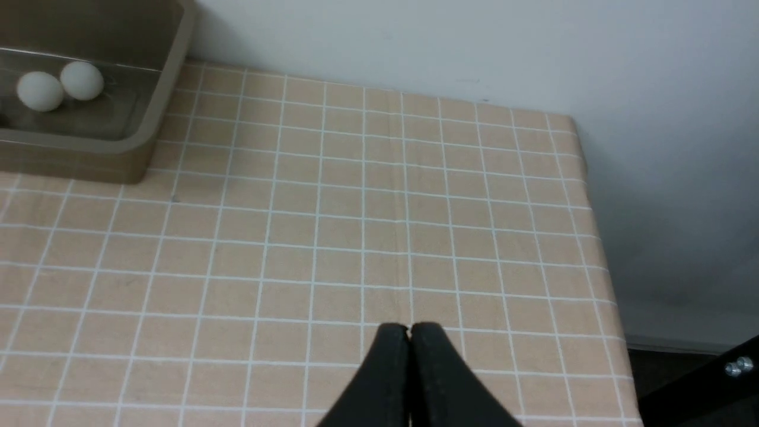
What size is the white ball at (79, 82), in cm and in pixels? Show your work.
Real size ≈ 4.0 cm
Edge pixels: (68, 94), (95, 67)
Apparent size = √((95 - 68)² + (94 - 67)²) = 38 px
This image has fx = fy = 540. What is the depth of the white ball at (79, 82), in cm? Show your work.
Distance from the camera = focal length · real size / apparent size = 540 · 4.0 / 38 = 56.8 cm
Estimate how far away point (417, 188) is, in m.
0.602
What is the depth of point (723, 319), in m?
1.249
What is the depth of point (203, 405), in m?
0.438
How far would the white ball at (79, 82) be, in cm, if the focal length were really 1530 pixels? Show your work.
Distance from the camera = focal length · real size / apparent size = 1530 · 4.0 / 38 = 161.1 cm
